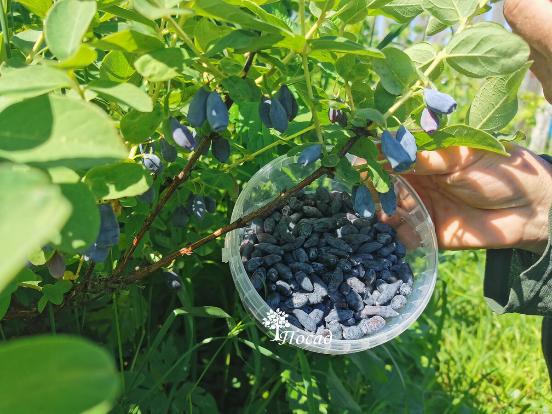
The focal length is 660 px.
Q: Out of the stem at (248, 216) and the oval green leaf at (118, 180), which one is the farther away? Tell me briefly.
A: The stem is more distant.
Q: The green leaf at (486, 52) vs the point at (301, 339), which is nearer the lens? Tell me briefly.
A: The green leaf at (486, 52) is closer.
Q: Camera-to-point at (482, 223) range? Tell me briefly.
A: 643 millimeters.
Q: what is distance of the point at (306, 259) to the camera
Tell me briefly.
A: I'd estimate 571 millimeters.
Q: Please give distance of the stem at (248, 216) from the green leaf at (486, 52). Tell me briefly.
A: About 185 millimeters.
Q: Range to the point at (22, 160)? Tell me briefly.
A: About 299 millimeters.
Q: How far is the point at (306, 259) located from the oval green leaf at (118, 180)? Tell me briefly.
A: Straight line: 242 millimeters.
